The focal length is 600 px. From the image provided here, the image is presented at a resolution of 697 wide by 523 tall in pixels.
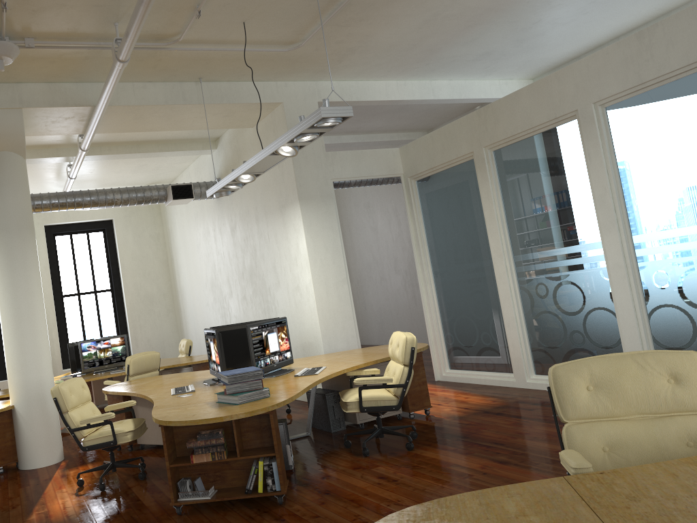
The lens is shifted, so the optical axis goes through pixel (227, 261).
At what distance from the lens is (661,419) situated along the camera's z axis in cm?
259

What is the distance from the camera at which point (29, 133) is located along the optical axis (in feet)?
26.2

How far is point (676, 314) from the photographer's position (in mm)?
5575

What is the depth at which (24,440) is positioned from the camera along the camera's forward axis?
692 centimetres

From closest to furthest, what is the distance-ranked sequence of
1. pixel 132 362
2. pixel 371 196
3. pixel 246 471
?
pixel 246 471 < pixel 132 362 < pixel 371 196

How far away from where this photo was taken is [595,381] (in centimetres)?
269

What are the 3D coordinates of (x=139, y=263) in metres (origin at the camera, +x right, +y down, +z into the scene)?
(-2.09, 0.04, 14.35)

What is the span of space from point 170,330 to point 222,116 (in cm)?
709

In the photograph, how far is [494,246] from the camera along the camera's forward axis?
7.39 m

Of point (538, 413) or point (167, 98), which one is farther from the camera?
point (167, 98)

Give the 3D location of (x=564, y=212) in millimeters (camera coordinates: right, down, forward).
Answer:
(3642, -534, 6530)

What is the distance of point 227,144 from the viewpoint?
10.3m

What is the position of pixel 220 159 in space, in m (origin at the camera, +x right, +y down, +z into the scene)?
(-0.12, -1.79, 10.64)

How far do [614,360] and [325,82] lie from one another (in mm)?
6579

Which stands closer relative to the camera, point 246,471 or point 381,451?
point 246,471

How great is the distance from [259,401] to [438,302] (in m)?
4.83

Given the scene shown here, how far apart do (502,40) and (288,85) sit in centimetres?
288

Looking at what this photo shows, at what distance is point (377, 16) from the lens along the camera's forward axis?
22.1 ft

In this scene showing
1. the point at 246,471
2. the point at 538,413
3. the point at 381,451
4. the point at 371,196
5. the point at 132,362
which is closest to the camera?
the point at 246,471

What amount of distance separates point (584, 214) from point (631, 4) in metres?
3.21

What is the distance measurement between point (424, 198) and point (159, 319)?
25.0 ft

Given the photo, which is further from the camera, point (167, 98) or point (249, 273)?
point (249, 273)

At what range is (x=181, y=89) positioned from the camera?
776 centimetres
